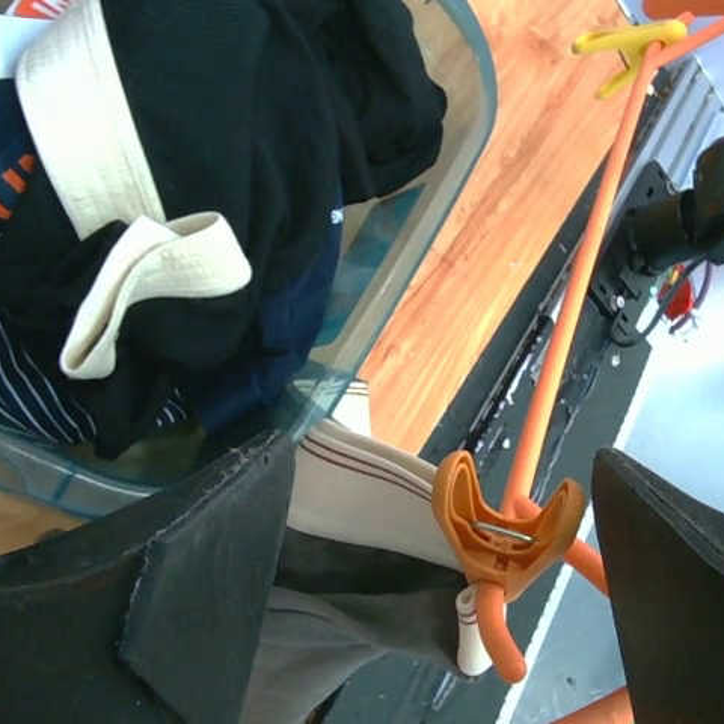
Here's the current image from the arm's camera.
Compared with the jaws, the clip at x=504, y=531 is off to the right.
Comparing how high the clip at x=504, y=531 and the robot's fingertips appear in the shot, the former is lower.
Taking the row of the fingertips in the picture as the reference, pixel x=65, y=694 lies below it.
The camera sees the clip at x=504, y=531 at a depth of 15.5 cm.
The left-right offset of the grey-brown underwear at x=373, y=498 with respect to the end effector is 2.0 cm to the left.
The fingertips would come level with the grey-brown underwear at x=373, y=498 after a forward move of 1.4 cm.
